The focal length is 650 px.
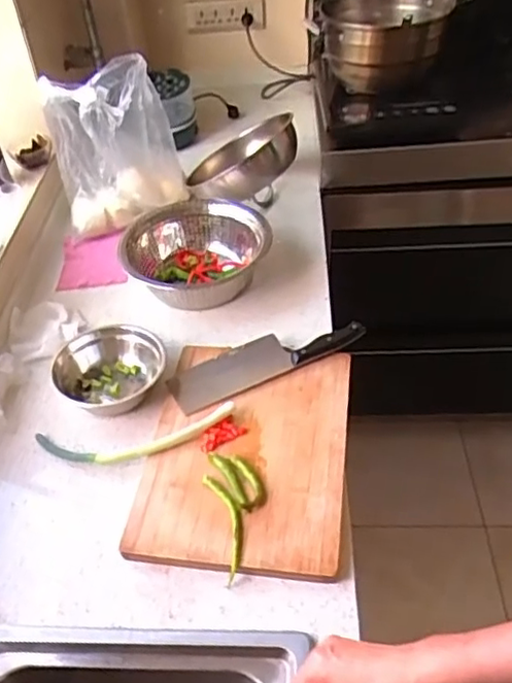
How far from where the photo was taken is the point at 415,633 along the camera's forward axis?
1509 millimetres

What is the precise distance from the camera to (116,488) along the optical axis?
83.6 centimetres

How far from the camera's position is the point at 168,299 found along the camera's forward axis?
1053mm

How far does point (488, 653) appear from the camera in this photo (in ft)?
1.575

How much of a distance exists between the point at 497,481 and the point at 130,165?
121.1 centimetres

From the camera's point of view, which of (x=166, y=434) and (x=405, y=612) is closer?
(x=166, y=434)

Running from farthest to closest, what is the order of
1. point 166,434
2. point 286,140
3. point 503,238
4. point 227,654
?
1. point 503,238
2. point 286,140
3. point 166,434
4. point 227,654

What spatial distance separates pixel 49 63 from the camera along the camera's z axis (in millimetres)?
1351

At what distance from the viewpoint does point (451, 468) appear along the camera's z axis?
1.743 m

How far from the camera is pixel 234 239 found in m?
1.193

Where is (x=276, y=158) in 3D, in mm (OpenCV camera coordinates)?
(38, -347, 1250)

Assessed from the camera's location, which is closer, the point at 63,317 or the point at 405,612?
the point at 63,317

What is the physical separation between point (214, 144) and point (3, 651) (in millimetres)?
1129

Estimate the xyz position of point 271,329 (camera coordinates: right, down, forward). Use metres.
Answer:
(0.023, -0.019, 1.009)

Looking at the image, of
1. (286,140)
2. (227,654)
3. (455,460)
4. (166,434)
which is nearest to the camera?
(227,654)

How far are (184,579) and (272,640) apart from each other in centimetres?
12.3

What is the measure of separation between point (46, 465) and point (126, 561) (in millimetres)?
198

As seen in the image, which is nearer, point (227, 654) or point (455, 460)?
point (227, 654)

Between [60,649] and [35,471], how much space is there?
0.259m

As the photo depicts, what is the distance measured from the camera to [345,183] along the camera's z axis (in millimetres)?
1330

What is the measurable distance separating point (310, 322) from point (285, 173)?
1.506ft

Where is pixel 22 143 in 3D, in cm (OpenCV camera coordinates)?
(-47.2, -39.8, 130.9)

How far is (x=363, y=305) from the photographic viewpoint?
1527 millimetres
